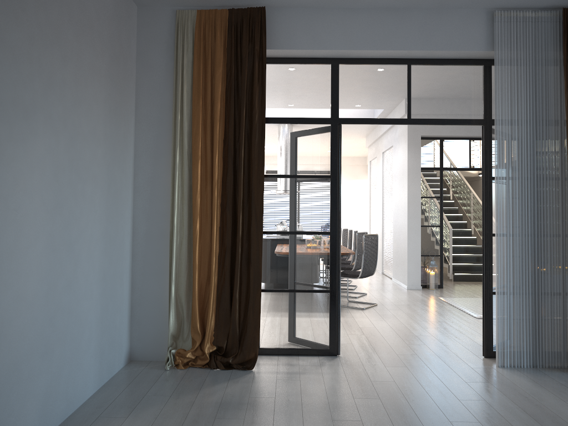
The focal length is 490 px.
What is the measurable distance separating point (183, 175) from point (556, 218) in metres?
3.19

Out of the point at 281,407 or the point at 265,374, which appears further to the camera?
the point at 265,374

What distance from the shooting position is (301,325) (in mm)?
4429

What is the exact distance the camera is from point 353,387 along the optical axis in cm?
360

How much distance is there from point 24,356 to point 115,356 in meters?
1.40

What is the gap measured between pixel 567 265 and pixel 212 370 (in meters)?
3.08

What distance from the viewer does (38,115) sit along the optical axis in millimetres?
2637

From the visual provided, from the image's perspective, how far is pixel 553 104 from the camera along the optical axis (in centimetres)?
421

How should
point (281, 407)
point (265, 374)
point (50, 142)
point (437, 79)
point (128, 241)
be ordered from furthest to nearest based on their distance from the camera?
point (437, 79), point (128, 241), point (265, 374), point (281, 407), point (50, 142)

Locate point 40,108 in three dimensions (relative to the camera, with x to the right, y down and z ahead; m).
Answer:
(-1.32, -0.49, 2.66)

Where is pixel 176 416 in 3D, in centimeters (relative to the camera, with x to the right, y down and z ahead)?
(-67, 134, 305)

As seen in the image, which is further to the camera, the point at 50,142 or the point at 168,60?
the point at 168,60

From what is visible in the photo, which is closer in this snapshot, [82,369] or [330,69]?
[82,369]

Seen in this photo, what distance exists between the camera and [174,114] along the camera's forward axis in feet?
13.9

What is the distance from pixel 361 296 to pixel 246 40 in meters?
4.85

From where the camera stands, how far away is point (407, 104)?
4486 millimetres

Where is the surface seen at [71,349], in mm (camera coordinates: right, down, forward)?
(-1327, 935, 3075)

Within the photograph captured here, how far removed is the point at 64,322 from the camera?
9.75 feet

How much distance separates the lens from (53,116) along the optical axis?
281 centimetres

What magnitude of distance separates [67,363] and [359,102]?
3135 millimetres

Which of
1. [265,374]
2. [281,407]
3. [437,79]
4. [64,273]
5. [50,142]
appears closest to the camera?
[50,142]

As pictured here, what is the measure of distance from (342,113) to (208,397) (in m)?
2.64

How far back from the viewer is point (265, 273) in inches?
175
